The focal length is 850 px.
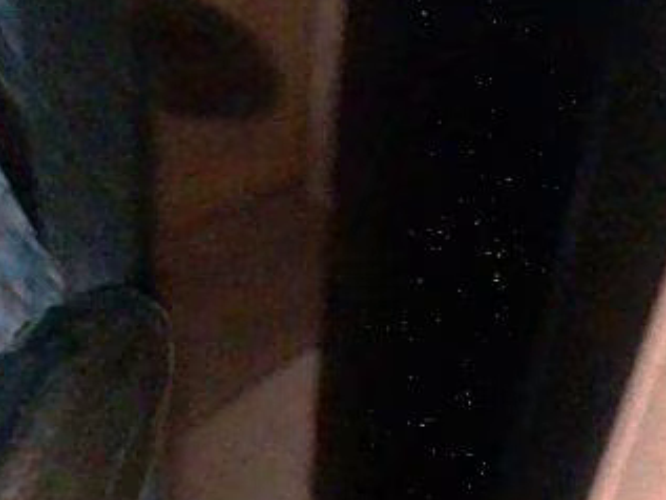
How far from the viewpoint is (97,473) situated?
77mm

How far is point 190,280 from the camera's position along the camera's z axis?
0.10 metres

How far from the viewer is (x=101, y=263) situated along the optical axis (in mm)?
108

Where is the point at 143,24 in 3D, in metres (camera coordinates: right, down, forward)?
(-0.019, -0.022, 0.087)

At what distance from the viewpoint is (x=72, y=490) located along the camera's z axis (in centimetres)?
7.2

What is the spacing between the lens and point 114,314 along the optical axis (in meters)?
0.09

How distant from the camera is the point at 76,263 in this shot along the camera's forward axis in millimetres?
114

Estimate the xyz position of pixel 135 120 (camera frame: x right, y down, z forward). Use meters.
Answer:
(-0.021, -0.014, 0.092)

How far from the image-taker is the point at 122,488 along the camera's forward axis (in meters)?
0.09

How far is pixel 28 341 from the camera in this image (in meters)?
0.08

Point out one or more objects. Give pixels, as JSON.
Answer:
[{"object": "black fridge door", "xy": [513, 190]}]
